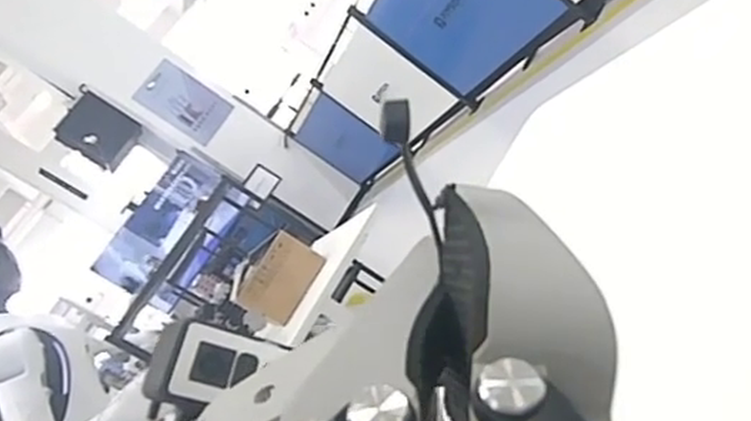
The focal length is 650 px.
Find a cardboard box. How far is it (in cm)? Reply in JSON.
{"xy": [286, 270], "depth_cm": 176.6}
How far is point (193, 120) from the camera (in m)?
4.569
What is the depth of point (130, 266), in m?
4.289
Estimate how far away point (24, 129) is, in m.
5.035
